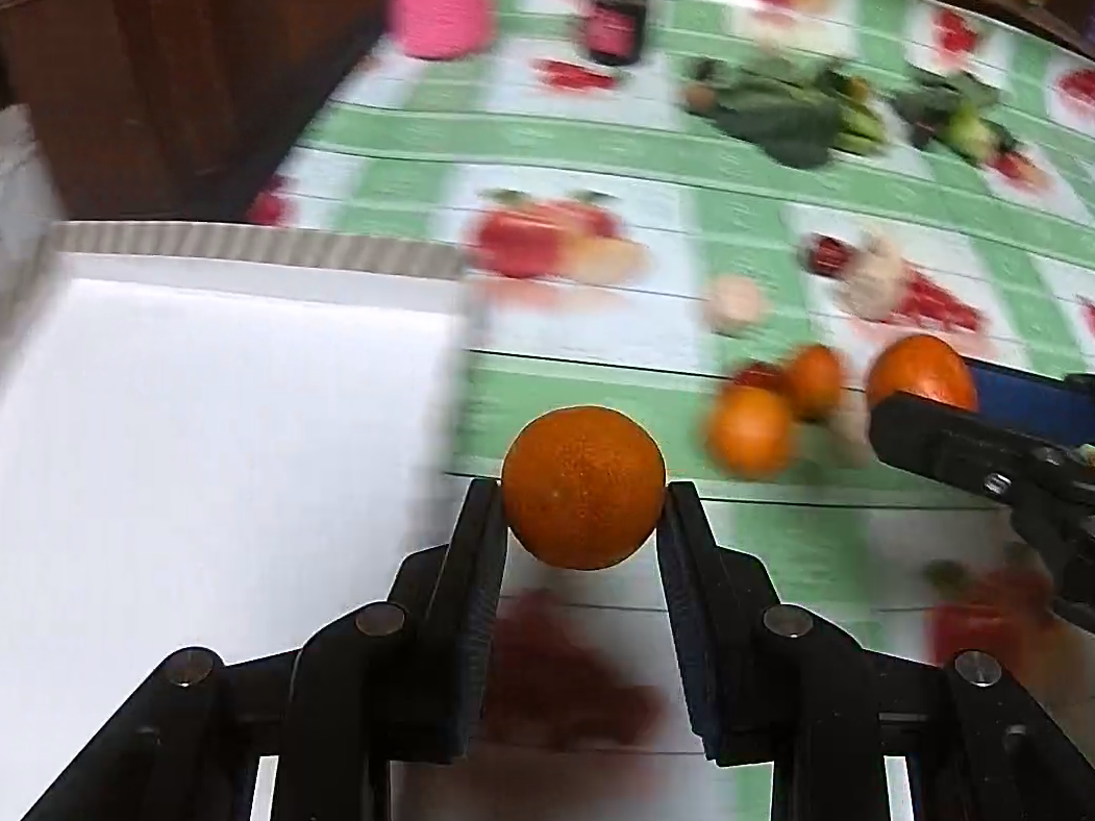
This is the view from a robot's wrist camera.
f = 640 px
The true width of the orange is 2.9 cm.
For the fruit-print tablecloth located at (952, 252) versus the white tray, the deeper object is the fruit-print tablecloth.
The fruit-print tablecloth lies at a distance from the white tray located at (171, 459) of about 42.7 cm.
Measured from the camera, the orange is 10.9 cm away.
